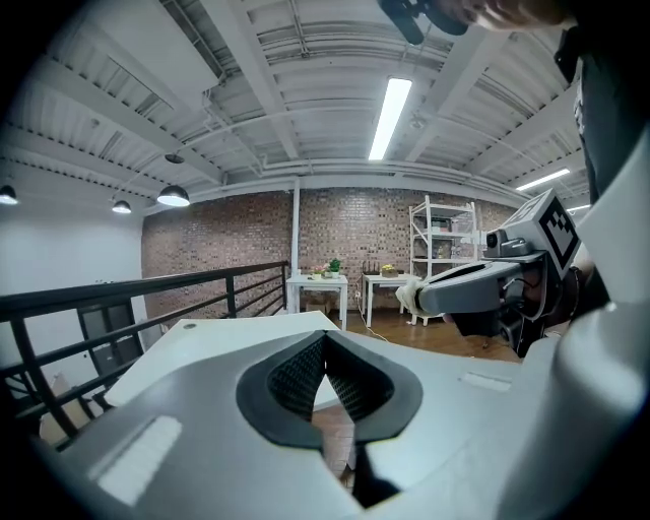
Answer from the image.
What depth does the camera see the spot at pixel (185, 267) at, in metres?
3.07 m.

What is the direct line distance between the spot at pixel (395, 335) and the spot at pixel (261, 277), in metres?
2.58 m.

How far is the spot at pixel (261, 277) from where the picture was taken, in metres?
2.92 m.

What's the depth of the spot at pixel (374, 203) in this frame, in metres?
2.74 m.

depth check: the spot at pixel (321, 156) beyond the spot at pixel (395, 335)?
Yes.

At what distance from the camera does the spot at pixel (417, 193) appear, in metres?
2.67 m.

